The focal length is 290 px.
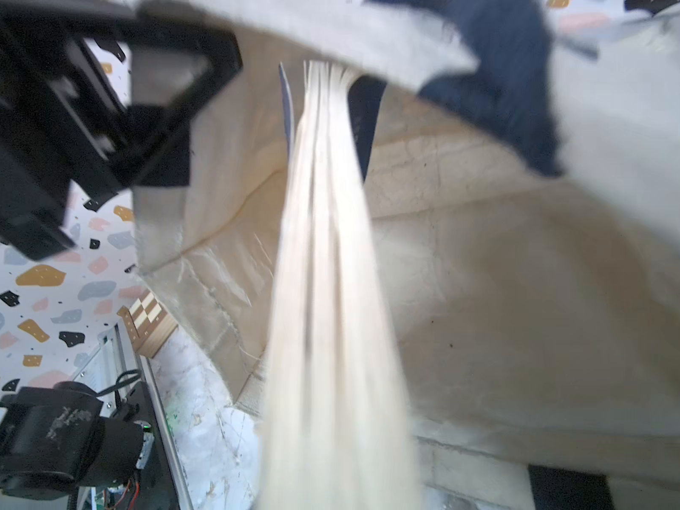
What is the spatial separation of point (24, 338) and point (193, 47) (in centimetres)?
65.6

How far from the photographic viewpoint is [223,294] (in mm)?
194

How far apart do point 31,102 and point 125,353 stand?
1.768 ft

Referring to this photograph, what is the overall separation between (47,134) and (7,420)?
0.309 m

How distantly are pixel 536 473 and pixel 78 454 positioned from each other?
15.46 inches

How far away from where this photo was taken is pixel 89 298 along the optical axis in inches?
20.37

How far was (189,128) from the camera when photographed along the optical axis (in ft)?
0.427

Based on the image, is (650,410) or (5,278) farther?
(5,278)

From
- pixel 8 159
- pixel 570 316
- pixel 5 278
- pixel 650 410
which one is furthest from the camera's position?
pixel 5 278

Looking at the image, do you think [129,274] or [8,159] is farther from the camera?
[129,274]

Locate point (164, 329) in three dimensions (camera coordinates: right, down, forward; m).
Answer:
(-0.289, 0.114, 0.448)

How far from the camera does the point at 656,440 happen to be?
181 mm

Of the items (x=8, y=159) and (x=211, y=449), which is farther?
(x=211, y=449)

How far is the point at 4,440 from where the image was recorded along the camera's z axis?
0.231 m

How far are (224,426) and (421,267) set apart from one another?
276 millimetres

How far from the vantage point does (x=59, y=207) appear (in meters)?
0.090

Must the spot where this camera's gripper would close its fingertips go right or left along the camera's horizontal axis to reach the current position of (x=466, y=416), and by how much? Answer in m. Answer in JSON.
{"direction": "right", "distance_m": 0.101}

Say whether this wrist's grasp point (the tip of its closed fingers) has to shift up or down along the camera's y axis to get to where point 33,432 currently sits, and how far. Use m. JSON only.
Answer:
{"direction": "down", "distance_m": 0.101}

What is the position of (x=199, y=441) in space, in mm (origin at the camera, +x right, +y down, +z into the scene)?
(-165, 203, 322)

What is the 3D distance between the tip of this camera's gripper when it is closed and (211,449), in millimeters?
297

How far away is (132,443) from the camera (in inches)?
12.72

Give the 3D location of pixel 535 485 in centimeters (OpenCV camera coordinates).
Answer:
(12.3, 13.7, 19.1)

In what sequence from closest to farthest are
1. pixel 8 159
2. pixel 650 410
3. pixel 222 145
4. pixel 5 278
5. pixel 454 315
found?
pixel 8 159
pixel 222 145
pixel 650 410
pixel 454 315
pixel 5 278

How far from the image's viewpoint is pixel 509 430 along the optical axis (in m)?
0.210

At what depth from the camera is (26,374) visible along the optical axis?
48.6 centimetres

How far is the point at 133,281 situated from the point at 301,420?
2.170 feet

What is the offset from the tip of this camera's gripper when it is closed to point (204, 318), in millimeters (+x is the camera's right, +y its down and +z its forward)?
(-84, -11, 88)
